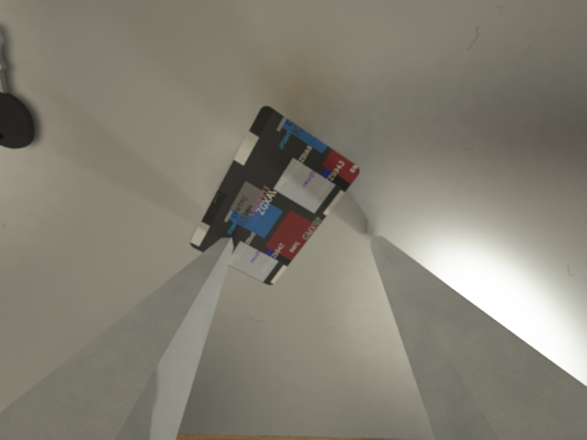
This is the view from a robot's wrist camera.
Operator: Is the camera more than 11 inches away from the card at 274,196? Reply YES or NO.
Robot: NO
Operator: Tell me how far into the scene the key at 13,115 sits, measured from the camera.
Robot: 4.4 inches
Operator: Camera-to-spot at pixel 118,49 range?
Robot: 4.0 inches
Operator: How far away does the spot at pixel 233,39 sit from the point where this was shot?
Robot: 3.9 inches
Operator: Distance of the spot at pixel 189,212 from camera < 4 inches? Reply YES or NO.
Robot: NO
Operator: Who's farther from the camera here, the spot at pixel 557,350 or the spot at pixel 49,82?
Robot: The spot at pixel 557,350
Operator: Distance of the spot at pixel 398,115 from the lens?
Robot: 4.4 inches
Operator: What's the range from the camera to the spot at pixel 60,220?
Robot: 5.4 inches
